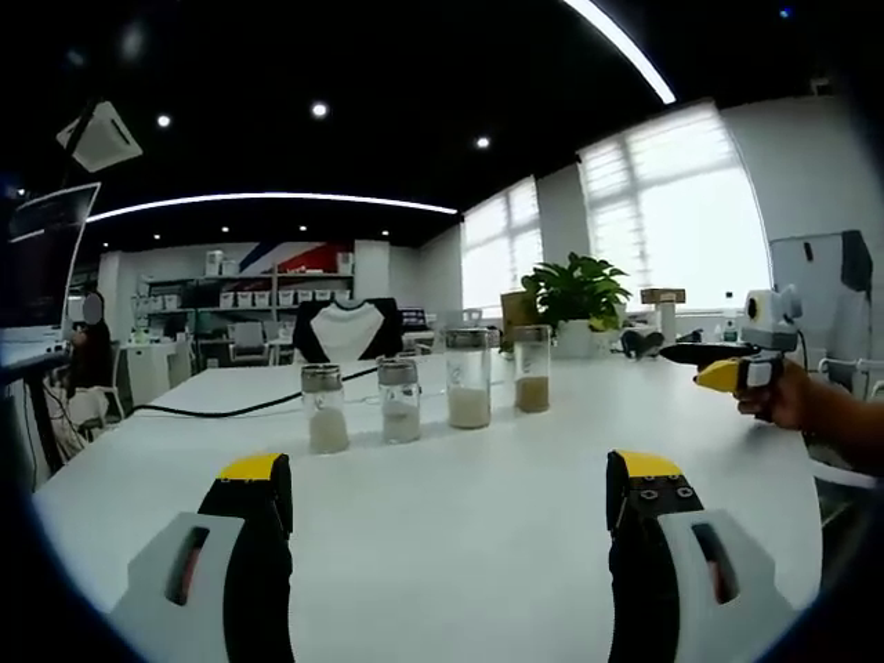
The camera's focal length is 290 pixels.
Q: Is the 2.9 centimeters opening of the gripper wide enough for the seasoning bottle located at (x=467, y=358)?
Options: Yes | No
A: No
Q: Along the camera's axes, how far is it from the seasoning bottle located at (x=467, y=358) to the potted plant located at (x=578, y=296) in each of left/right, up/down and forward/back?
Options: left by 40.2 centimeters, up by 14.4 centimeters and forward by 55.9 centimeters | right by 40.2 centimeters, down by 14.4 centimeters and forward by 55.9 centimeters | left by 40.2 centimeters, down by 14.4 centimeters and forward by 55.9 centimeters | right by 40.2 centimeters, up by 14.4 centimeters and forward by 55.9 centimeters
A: right by 40.2 centimeters, up by 14.4 centimeters and forward by 55.9 centimeters
